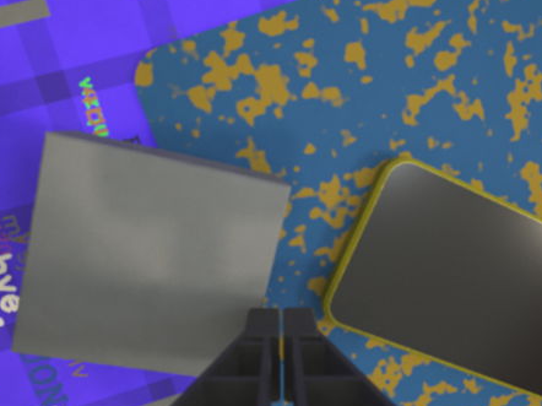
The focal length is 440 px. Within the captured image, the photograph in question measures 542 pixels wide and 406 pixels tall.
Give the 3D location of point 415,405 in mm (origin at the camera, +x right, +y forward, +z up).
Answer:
(63, 192, -88)

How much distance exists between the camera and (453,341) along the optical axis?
7.05 inches

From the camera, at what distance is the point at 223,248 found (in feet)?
0.445

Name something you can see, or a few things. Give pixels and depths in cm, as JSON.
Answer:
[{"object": "phone", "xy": [491, 290], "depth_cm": 17.8}, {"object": "box", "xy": [144, 254], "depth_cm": 13.3}]

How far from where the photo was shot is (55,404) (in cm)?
17.0

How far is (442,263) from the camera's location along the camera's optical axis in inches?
6.79

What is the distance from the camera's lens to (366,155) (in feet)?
0.555

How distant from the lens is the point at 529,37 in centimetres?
17.0

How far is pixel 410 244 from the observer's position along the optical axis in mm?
169

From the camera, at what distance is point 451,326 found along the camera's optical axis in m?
0.178

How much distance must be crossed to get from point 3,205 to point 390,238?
13.9 cm

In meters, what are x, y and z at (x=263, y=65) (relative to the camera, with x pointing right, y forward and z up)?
(-0.003, 0.158, 0.049)
